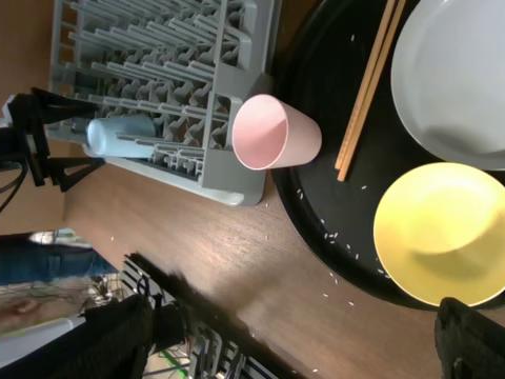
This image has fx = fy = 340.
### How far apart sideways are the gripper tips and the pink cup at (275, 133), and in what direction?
left by 2.1 centimetres

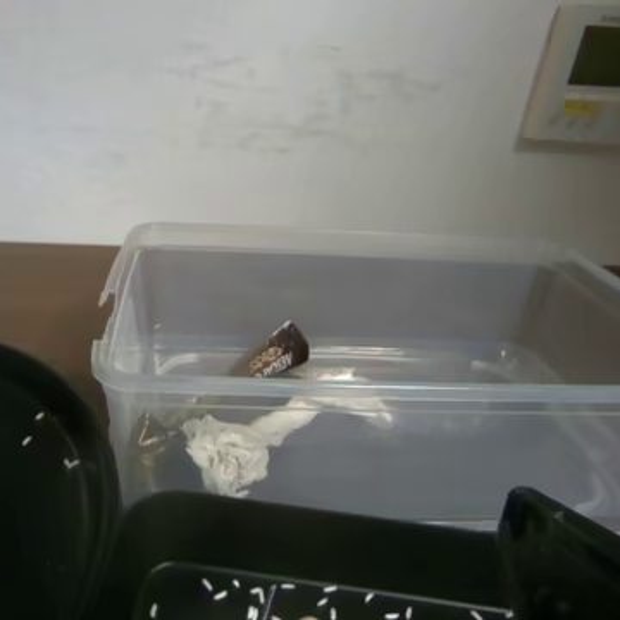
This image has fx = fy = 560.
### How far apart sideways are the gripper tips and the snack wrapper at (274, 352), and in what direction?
right by 3.0 centimetres

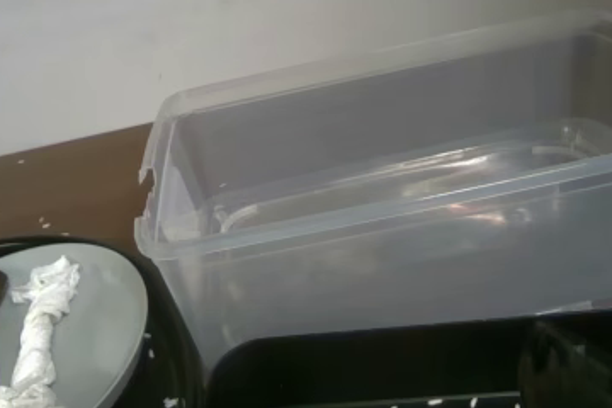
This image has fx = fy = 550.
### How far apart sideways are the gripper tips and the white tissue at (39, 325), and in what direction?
left by 13.9 centimetres

